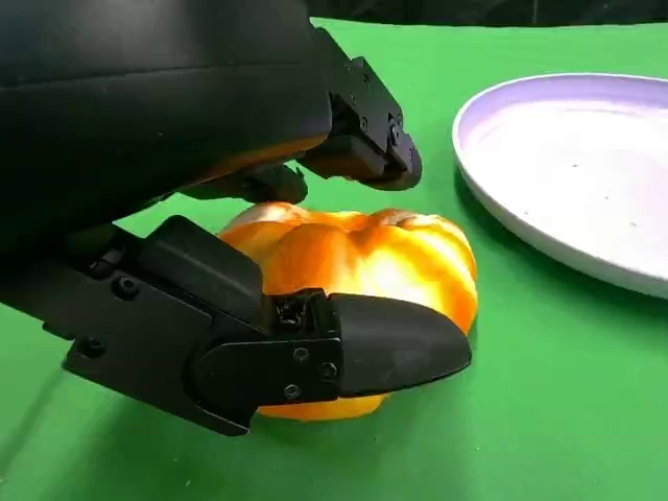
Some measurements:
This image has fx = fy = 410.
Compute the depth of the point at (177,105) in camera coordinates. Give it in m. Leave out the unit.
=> 0.062
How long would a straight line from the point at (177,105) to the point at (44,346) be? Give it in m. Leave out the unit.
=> 0.144
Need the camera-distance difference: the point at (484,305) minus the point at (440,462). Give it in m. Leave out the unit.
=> 0.042
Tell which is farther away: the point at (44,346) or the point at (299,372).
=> point at (44,346)
